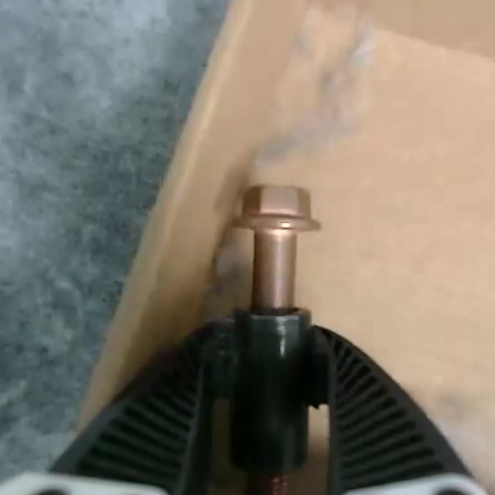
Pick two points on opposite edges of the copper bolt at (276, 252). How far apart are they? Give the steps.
Physical size ≈ 2.9 cm
Endpoints: (276, 185), (276, 309)
Size in the image = 309 − 185 = 124 px
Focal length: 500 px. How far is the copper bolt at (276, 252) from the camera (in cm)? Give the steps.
Distance from the camera = focal length × physical size ÷ size in the image = 500 × 2.9 ÷ 124 = 11.7 cm
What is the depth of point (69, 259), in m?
0.16
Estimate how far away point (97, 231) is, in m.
0.16
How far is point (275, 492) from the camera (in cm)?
11.7
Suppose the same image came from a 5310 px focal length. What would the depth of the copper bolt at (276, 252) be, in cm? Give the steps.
Distance from the camera = focal length × physical size ÷ size in the image = 5310 × 2.9 ÷ 124 = 124.2 cm
